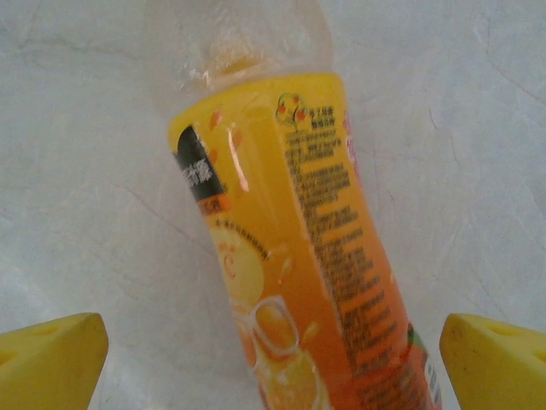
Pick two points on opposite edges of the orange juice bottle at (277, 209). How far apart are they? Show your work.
Real size ≈ 4.9 cm
Edges: (210, 230), (359, 184)
Size in pixels = √((359 - 210)² + (230 - 184)²) = 156 px
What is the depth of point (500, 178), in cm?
15.9
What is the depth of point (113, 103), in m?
0.148
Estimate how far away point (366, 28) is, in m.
0.153
